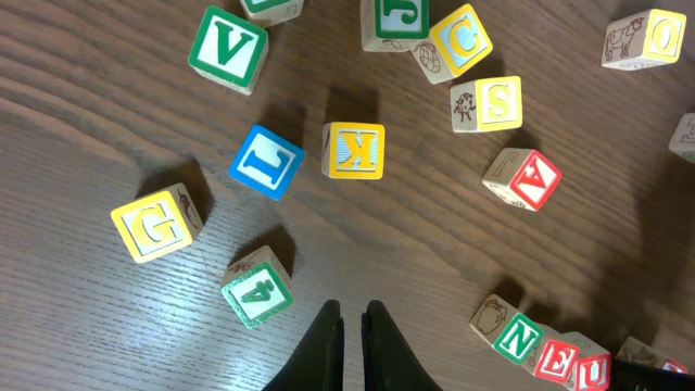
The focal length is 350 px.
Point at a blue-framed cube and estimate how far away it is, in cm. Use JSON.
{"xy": [268, 159], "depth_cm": 18.1}
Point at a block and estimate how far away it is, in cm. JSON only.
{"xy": [158, 222], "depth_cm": 17.4}
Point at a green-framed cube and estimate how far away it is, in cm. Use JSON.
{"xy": [394, 17], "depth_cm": 18.4}
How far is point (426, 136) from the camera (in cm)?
23.0
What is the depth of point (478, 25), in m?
0.195
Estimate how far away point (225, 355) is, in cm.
22.5
